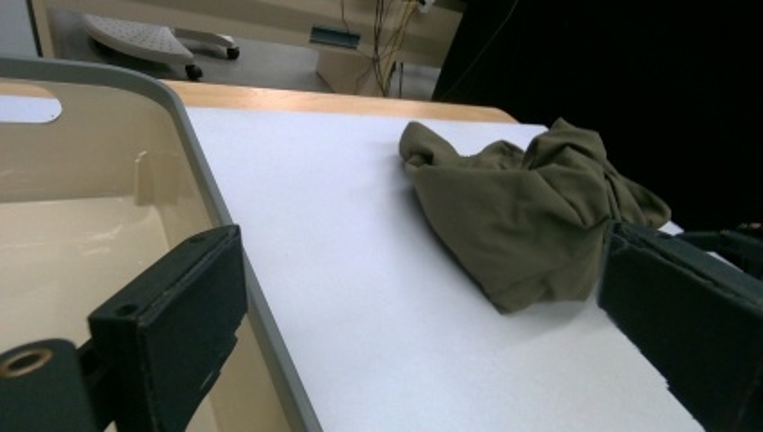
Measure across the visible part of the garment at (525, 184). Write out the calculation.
Real span ≈ 13.7 cm
Edges: (454, 252), (583, 130)
Span in pixels = √((583 - 454)² + (252 - 130)²) = 178 px
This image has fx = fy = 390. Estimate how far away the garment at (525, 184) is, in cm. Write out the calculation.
Distance from the camera = focal length · real span / span in pixels = 390 · 13.7 / 178 = 30.0 cm
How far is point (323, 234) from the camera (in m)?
0.307
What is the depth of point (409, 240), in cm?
33.7
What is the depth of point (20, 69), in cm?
19.6
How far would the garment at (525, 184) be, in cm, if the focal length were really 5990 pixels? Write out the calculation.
Distance from the camera = focal length · real span / span in pixels = 5990 · 13.7 / 178 = 461.0 cm
